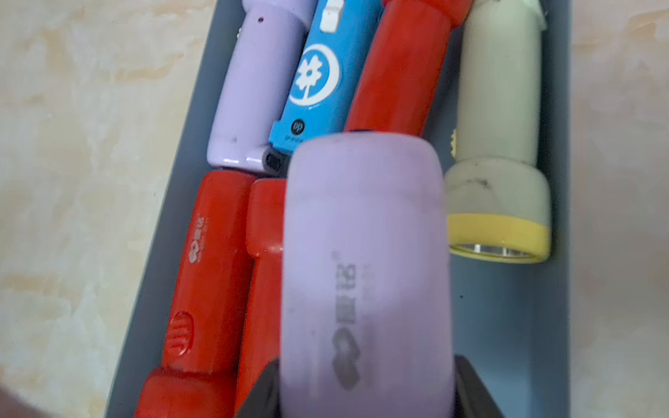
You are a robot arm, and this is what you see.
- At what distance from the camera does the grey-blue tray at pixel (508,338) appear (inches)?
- ~7in.
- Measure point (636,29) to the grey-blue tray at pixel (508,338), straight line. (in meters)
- ~0.16m.
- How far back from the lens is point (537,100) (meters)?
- ~0.16m.
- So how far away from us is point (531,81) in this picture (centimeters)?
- ~16cm.
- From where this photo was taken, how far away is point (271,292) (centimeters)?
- ~18cm.
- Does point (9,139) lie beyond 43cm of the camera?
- No.
